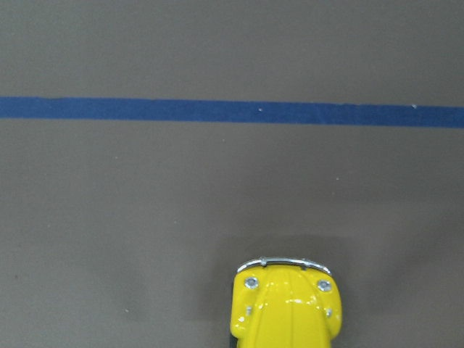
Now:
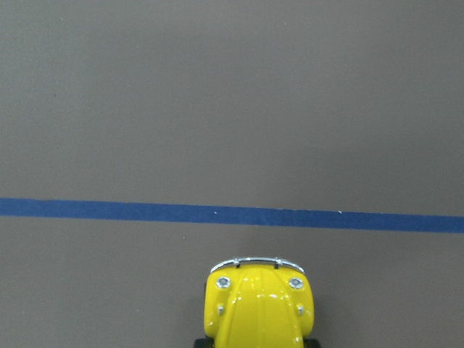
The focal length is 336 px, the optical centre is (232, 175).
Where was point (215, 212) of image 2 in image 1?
[260, 109]
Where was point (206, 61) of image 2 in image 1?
out of view
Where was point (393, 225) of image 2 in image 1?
out of view
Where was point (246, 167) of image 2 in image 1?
[299, 51]
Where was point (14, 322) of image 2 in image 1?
[40, 237]
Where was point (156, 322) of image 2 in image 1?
[197, 234]
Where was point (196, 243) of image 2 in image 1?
[238, 147]
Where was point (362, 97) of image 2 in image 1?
out of view
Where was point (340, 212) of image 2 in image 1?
[414, 106]
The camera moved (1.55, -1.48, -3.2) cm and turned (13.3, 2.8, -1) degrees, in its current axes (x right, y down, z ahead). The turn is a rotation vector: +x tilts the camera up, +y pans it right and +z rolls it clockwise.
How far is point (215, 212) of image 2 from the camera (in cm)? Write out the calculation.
Same point in image 1: (260, 109)
Lens distortion: small
With the camera's turn undone = (260, 109) rotated by (-13.3, -2.8, 1) degrees = (244, 188)
Disparity in x = 244 - 215 = 29 px
Pixels from centre = 244 - 232 = 12 px
Depth = (focal length * move right - pixels from centre * move ahead) / disparity = (336 * 1.55 - 12 * (-3.2)) / 29 = (520.8 - (-38.4)) / 29 = 559.2 / 29 = 19.3 cm
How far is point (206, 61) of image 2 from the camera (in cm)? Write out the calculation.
Same point in image 1: out of view, so can't triangulate
Depth ~ 21.0 cm
